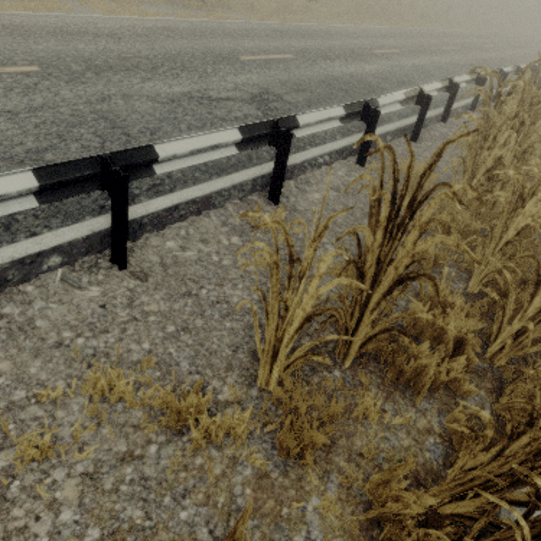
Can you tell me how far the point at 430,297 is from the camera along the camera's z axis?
428cm

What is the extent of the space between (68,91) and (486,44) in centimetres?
2322

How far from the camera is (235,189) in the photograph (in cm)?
534

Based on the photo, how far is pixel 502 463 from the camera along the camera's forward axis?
2.51 meters

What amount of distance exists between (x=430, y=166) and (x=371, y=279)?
94cm

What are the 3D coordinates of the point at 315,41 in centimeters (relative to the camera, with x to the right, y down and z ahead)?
(133, -677, 1277)

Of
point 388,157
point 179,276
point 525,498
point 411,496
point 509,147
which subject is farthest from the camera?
point 388,157

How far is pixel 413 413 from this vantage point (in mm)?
3299

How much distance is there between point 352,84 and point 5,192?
8177mm

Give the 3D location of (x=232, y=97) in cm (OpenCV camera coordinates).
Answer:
(-59, -288, 744)

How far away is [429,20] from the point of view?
86.5ft

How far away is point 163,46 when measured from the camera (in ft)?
29.6

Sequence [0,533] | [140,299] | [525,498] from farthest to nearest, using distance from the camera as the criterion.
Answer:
1. [140,299]
2. [0,533]
3. [525,498]

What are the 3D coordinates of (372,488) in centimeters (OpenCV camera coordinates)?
(63, 128, 290)

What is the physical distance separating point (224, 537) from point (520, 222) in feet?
11.1

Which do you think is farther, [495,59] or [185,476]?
[495,59]

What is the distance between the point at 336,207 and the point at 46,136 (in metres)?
3.36

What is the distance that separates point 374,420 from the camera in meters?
3.26

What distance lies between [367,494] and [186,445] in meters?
1.13

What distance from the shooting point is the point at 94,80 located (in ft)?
22.4

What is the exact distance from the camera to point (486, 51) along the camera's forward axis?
19.4 metres

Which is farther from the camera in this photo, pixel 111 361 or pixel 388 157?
pixel 388 157
